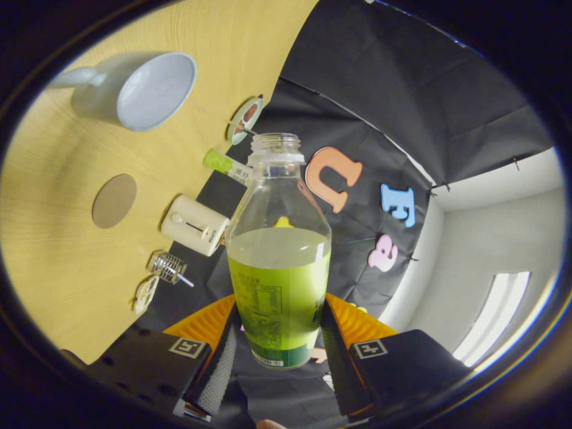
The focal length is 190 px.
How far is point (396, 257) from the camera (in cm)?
108.9
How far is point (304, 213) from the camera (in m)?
0.100
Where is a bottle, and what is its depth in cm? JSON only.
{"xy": [279, 231], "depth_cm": 9.4}
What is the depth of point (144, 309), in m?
0.629
